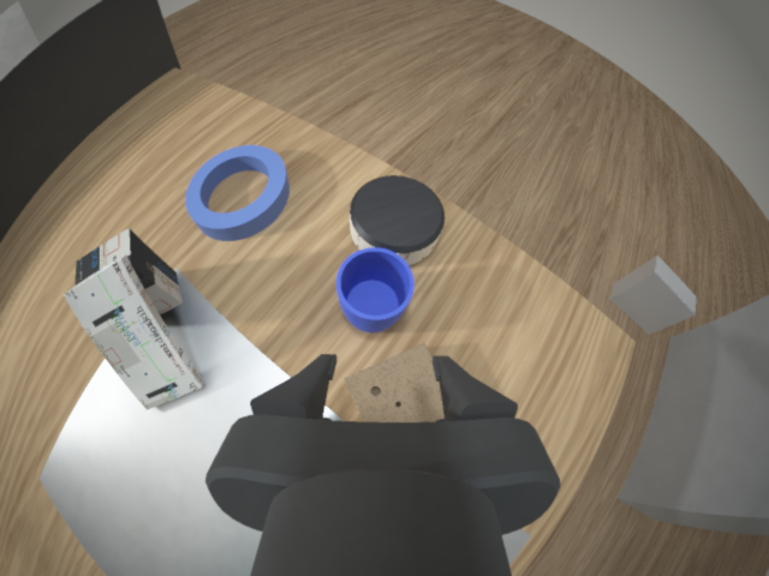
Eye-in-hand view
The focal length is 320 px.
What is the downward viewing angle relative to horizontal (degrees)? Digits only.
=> 68
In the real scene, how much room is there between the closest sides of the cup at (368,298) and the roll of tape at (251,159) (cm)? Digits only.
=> 10.3
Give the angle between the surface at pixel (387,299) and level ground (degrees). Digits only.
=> 0
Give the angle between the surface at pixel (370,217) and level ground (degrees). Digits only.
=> 0
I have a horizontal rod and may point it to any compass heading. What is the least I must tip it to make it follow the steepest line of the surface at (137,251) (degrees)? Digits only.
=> 90
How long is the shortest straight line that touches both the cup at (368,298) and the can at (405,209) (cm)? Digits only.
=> 1.1
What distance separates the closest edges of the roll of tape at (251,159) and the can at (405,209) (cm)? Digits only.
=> 7.1
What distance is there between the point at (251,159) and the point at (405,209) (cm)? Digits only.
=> 17.8
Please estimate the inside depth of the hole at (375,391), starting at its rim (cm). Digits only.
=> 1.2
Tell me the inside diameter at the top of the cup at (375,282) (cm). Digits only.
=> 4.9
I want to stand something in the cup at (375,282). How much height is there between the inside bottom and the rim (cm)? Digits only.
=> 4.8
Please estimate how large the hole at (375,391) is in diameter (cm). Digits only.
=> 0.7
